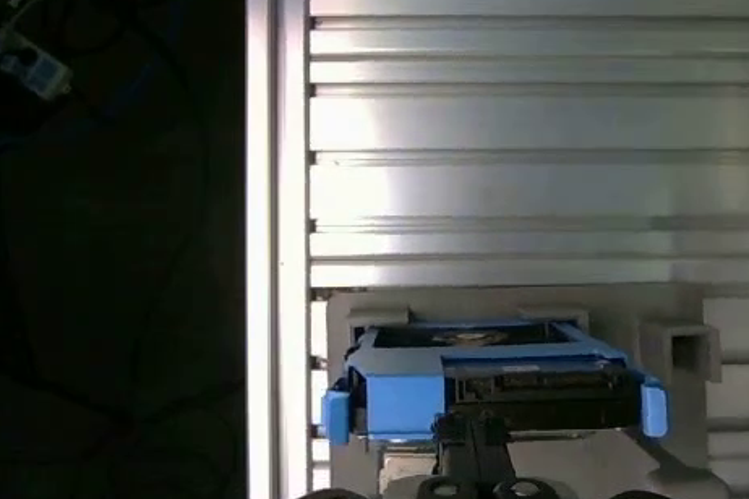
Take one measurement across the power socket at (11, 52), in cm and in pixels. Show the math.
Real size ≈ 7.7 cm
Edges: (0, 70), (23, 35)
Size in the image = √((23 − 0)² + (70 − 35)²) = 42 px
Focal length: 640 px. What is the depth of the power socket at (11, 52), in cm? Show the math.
Depth = focal length × real size ÷ size in the image = 640 × 7.7 ÷ 42 = 117.3 cm
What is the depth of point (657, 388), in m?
0.212
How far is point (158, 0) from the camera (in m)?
1.205
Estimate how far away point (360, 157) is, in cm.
37.6
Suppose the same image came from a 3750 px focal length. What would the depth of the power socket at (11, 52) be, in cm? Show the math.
Depth = focal length × real size ÷ size in the image = 3750 × 7.7 ÷ 42 = 687.5 cm
